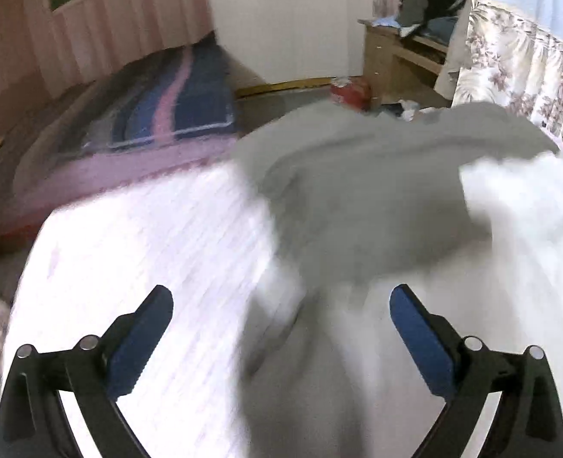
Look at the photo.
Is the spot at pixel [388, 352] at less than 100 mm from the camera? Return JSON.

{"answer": false}

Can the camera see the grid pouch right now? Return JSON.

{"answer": false}

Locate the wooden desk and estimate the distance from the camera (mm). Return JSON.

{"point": [403, 50], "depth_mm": 1167}

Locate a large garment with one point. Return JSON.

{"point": [369, 205]}

